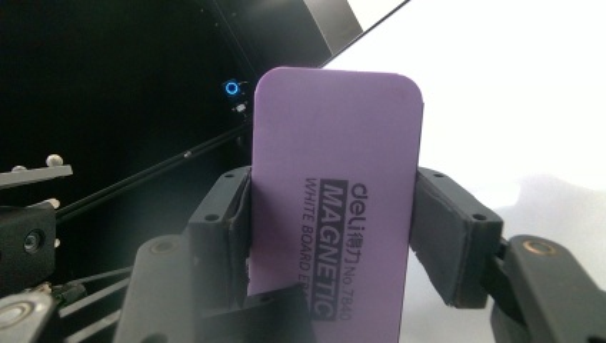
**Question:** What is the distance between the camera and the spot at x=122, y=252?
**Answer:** 1.22 m.

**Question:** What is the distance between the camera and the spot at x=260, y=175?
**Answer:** 0.09 m.

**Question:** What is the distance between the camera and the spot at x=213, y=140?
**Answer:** 1.38 m.

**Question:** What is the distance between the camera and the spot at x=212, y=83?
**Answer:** 1.35 m.

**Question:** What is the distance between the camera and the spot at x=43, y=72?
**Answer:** 1.00 m.

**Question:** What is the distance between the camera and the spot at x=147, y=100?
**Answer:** 1.20 m.

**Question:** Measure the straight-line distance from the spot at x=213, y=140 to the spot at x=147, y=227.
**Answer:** 0.45 m.

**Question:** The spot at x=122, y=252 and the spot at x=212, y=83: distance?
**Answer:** 0.78 m.

